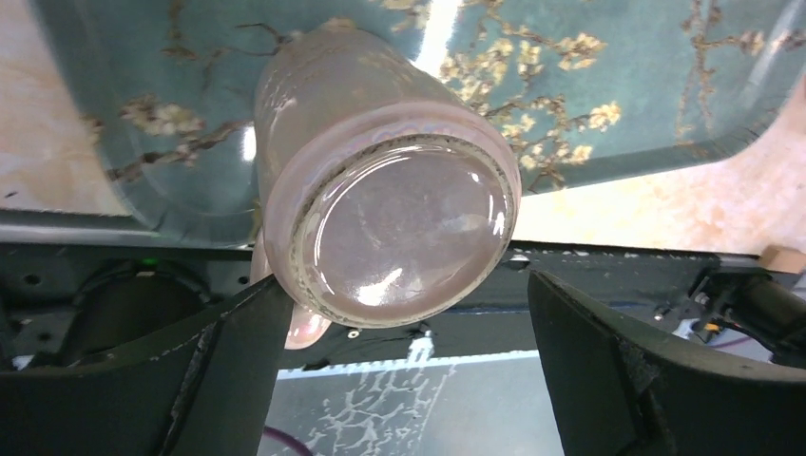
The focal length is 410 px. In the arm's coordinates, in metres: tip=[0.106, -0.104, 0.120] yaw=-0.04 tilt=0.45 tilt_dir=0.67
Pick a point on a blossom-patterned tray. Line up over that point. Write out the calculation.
Blossom-patterned tray: at (625, 87)
Spot straight below the gripper: (344, 165)
Error right in the picture ≈ 0.188 m
Error up in the picture ≈ 0.029 m
Picture right, in the arm's axes = (cos(yaw), sin(yaw)) = (cos(-0.04), sin(-0.04)) = (0.999, -0.040)
Picture up, in the arm's axes = (-sin(yaw), cos(yaw)) = (0.040, 0.999)
Move = error right × picture right + error up × picture up = 0.188 × (0.999, -0.040) + 0.029 × (0.040, 0.999) = (0.189, 0.021) m
Target = tip + move = (0.106, -0.104) + (0.189, 0.021) = (0.295, -0.083) m
Distance to move = √(0.189² + 0.021²) = 0.190 m
Already lined up (within 0.02 m)? 0.190 ≥ 0.02, so no
